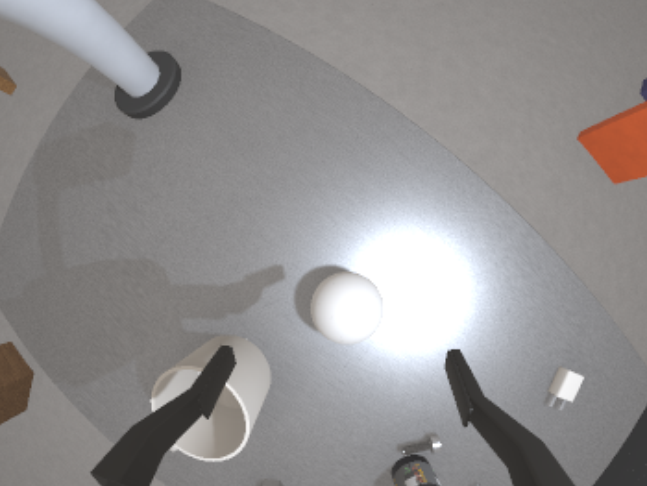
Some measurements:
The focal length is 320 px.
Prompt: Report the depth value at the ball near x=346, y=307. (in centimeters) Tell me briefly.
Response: The estimated depth of the ball near x=346, y=307 from the camera is 25.4 cm.

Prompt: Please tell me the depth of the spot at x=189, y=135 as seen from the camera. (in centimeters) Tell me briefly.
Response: The spot at x=189, y=135 appears at a camera distance of 33.1 cm.

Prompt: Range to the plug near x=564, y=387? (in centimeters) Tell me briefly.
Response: The distance from the camera to the plug near x=564, y=387 is 28.6 cm.

